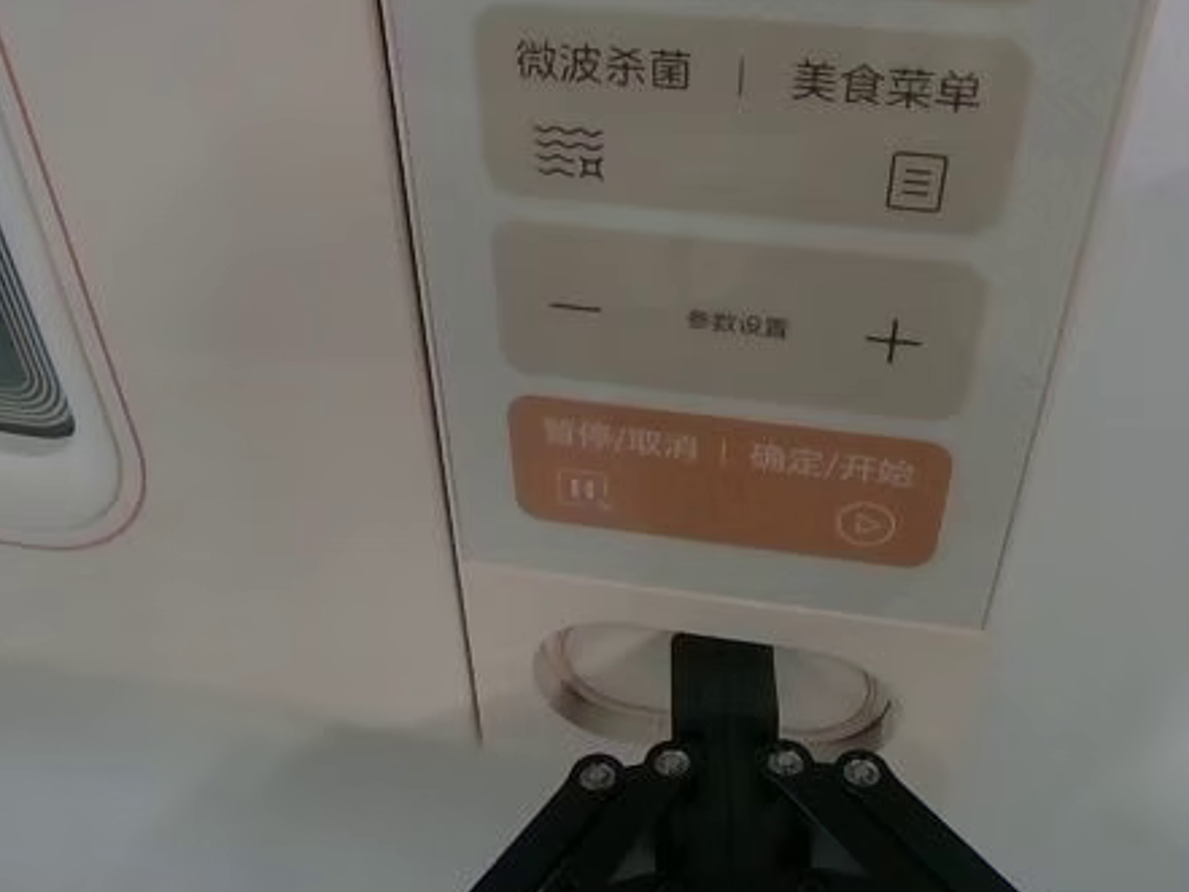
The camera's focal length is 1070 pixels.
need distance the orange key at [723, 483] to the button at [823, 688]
About 4.5 cm apart.
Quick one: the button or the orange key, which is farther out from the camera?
Looks like the button.
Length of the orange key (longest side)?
It comes to about 5.8 cm.
